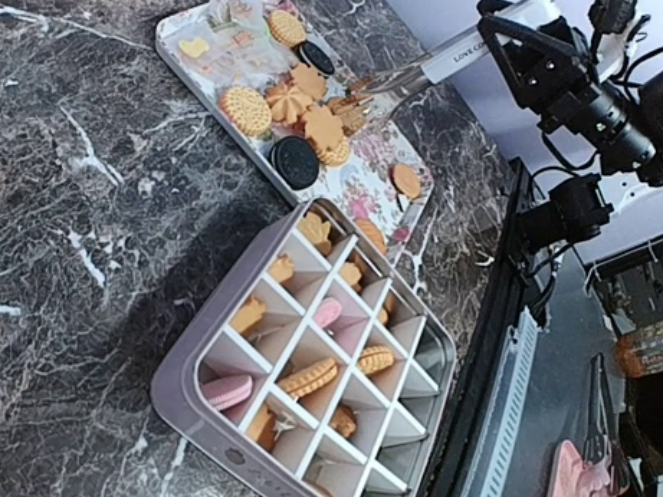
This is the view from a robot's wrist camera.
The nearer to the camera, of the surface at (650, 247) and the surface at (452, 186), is the surface at (452, 186).
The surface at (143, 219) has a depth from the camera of 307 millimeters.
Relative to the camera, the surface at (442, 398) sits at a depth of 363 millimeters.
